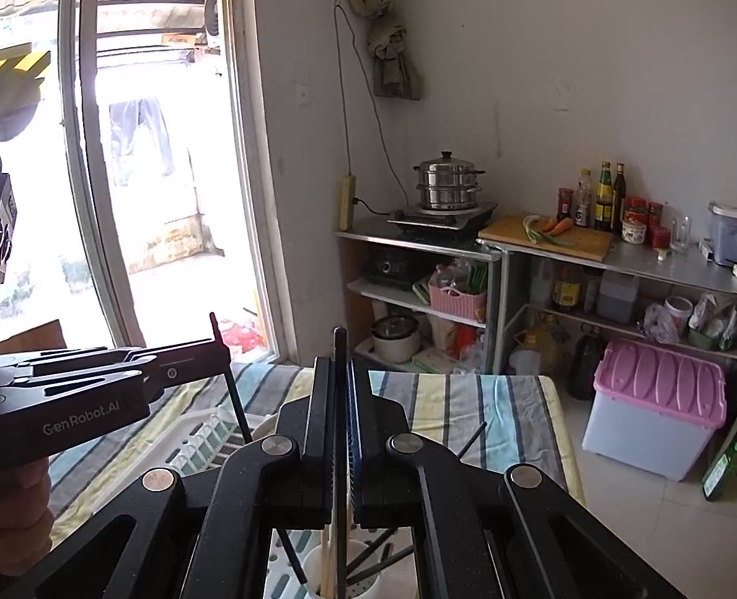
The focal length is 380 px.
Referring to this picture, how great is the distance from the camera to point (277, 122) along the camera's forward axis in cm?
130.4

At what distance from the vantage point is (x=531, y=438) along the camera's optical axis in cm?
47.0

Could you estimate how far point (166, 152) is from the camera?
2605mm

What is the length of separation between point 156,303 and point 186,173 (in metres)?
1.12

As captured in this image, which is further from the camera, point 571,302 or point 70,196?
point 571,302

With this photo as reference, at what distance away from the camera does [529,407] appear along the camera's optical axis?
1.736 feet

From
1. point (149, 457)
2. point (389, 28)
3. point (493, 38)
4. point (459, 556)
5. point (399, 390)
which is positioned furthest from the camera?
point (389, 28)

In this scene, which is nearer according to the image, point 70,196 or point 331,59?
point 70,196

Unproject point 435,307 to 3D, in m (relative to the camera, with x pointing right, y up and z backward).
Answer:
(0.259, -0.034, -1.468)

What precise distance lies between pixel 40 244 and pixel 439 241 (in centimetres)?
139.7

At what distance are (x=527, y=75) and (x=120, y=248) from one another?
169.7cm

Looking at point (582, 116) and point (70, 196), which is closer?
point (70, 196)

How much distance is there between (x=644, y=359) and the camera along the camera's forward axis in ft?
3.73

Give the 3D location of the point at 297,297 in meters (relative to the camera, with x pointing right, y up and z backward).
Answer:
(-0.299, 0.008, -1.591)

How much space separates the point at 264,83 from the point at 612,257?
4.401ft

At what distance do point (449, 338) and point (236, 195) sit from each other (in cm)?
114.8

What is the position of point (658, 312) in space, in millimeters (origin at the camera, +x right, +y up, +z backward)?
(1104, -70, -1139)

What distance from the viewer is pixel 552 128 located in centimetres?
132.2

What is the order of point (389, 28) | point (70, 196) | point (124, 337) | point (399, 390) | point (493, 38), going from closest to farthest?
point (399, 390), point (70, 196), point (124, 337), point (493, 38), point (389, 28)

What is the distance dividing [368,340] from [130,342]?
3.699 ft

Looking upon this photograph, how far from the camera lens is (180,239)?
10.249ft

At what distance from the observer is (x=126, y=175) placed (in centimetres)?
237.9

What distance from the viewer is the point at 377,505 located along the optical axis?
2.73 inches
